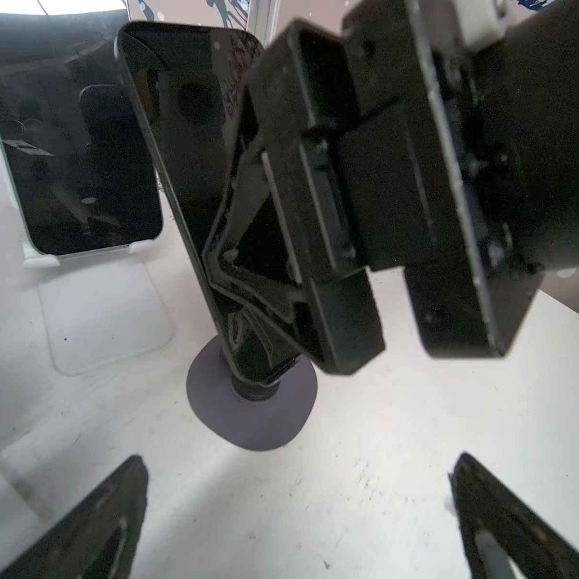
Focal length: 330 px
Which way, left or right, would I slide the gripper in a photo edit to move it away from the dark phone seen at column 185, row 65?
Right.
With 12 o'clock as straight ahead, which is closer to the direction of the dark phone for a viewer in front of the camera looking back at it: 3 o'clock or 9 o'clock?
3 o'clock.
